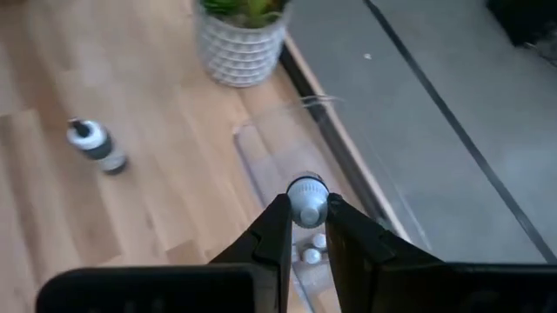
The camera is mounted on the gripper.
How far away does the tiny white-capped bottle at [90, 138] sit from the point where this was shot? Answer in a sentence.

Seen from the camera, the tiny white-capped bottle at [90, 138] lies at a depth of 285 millimetres.

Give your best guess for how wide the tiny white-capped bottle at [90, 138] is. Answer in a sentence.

The physical width of the tiny white-capped bottle at [90, 138] comes out to 36 millimetres.

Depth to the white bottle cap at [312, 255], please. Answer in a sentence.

The distance between the lens and the white bottle cap at [312, 255] is 368 millimetres.

